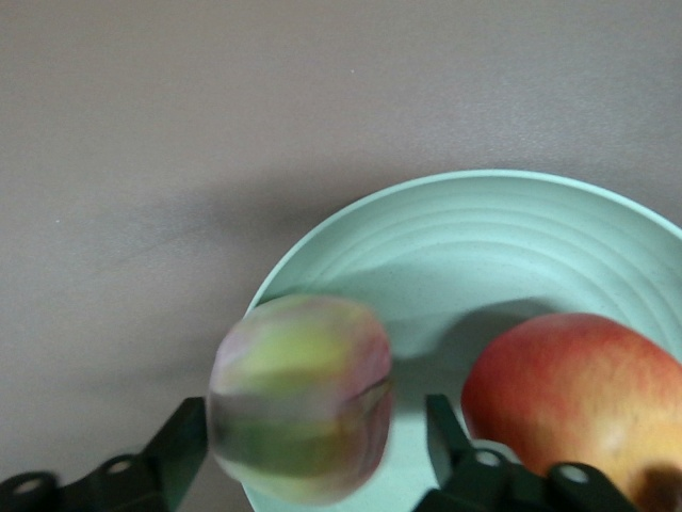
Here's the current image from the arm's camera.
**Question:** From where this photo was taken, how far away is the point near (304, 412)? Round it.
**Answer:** 13 cm

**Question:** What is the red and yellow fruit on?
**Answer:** The red and yellow fruit is on the plate.

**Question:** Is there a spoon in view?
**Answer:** No, there isn't.

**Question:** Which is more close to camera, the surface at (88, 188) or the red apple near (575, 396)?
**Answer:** The red apple near (575, 396)

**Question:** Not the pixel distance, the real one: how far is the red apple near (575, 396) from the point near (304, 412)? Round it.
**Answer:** 8 cm

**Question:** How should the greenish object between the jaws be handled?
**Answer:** Grip it gently but securely around its sides so it isn't bruised or dropped.

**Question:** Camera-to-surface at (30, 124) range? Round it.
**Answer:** 22 cm

